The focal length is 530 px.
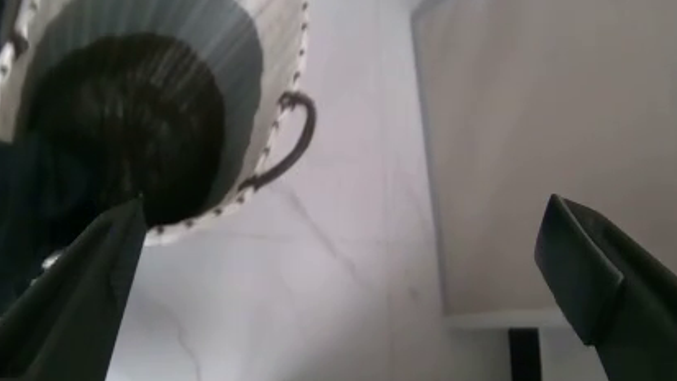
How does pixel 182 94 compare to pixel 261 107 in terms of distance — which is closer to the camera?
pixel 261 107

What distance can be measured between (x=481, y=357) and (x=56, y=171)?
111.6cm

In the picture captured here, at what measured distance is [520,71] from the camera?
3.912ft

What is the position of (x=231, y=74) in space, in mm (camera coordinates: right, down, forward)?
(-187, -200, 928)

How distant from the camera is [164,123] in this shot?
3.404 ft

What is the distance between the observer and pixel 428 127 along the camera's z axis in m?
1.370

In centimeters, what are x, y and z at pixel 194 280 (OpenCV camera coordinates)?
(-28.5, 17.6, 102.0)

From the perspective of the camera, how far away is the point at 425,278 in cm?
129.5

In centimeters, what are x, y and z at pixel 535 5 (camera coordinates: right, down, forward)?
(41.5, -39.0, 118.0)

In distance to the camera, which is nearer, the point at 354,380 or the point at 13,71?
the point at 13,71

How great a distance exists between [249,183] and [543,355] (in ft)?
3.233

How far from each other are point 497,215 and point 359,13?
596 mm

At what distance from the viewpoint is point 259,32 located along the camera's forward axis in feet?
2.778

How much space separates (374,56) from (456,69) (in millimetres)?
201

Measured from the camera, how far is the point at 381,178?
1288mm

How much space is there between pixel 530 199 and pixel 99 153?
2.862ft

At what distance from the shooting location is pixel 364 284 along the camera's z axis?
1.209m

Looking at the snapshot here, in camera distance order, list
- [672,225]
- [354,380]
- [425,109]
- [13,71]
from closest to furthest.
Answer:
[13,71]
[672,225]
[354,380]
[425,109]

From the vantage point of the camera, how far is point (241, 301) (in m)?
1.060

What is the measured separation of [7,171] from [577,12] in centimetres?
105.5

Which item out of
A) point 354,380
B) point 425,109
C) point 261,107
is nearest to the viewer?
point 261,107

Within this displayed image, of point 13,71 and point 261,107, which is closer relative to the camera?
point 13,71

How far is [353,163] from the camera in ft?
4.123
